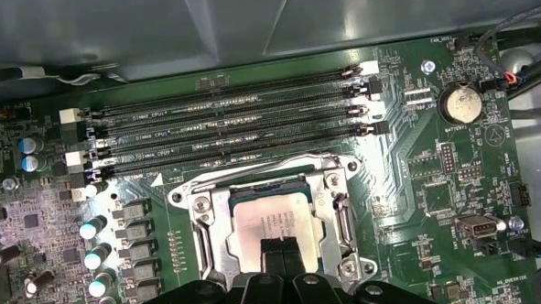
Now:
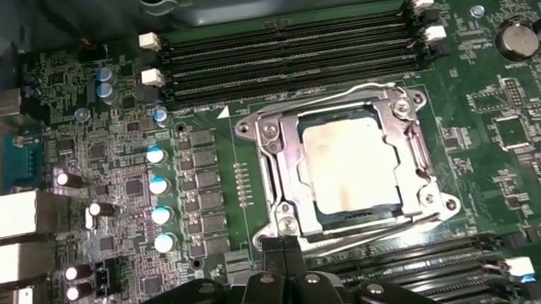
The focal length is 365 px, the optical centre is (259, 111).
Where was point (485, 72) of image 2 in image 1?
[424, 136]
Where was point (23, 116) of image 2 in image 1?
out of view
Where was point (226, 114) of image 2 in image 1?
[160, 182]
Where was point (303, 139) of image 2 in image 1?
[234, 213]
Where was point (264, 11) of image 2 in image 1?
[199, 66]
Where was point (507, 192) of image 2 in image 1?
[422, 255]
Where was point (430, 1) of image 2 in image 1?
[375, 71]
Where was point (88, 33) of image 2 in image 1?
[5, 98]
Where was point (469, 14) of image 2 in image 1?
[419, 69]
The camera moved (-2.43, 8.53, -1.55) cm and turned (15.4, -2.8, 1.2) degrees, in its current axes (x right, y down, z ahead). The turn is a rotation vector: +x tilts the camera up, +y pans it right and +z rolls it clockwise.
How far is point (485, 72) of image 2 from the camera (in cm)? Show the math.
Match in image 1: (424, 136)
Lens distortion: small
With the camera's turn undone = (424, 136) rotated by (-15.4, 2.8, -1.2) degrees = (458, 237)
Shift in y = 237 - 72 = 165 px
Pixels from centre = 237 - 111 = 126 px
Depth = (focal length × move down - pixels from centre × move ahead) / shift = (365 × 8.53 - 126 × (-1.55)) / 165 = (3113.45 - (-195.3)) / 165 = 3308.75 / 165 = 20.1 cm
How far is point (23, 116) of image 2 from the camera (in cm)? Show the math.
Match in image 1: out of view, so can't triangulate
Estimated depth ≈ 16.7 cm
